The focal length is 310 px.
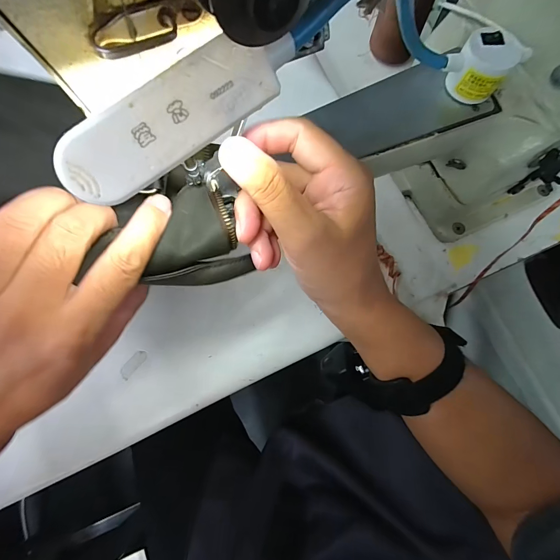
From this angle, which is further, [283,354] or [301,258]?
[283,354]

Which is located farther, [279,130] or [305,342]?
[305,342]

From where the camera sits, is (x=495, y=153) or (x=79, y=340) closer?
(x=79, y=340)

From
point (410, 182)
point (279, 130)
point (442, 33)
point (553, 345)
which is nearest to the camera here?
point (279, 130)

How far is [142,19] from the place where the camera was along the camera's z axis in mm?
88

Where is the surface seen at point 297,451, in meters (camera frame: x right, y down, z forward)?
(0.026, 0.257, 0.465)

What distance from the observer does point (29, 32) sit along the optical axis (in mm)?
79

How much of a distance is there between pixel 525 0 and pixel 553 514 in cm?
35.8

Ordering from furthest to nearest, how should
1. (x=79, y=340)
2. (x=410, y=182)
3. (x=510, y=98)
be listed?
(x=410, y=182) → (x=510, y=98) → (x=79, y=340)

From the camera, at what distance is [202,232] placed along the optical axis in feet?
0.649

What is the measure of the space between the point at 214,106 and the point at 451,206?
323 mm

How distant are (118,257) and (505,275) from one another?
62.1cm

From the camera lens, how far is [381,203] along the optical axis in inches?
14.07

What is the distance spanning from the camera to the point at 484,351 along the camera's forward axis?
584 millimetres

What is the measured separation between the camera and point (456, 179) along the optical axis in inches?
12.16

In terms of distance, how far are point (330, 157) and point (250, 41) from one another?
0.097 metres

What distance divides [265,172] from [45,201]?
11.0 centimetres

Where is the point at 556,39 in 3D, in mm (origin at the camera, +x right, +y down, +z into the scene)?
(187, -163, 210)

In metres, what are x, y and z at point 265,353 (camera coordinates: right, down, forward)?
(-0.016, 0.077, 0.323)

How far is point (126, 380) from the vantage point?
12.45 inches

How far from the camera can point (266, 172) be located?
158 millimetres

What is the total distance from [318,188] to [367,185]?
0.094 feet

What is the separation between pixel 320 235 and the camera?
0.167 metres
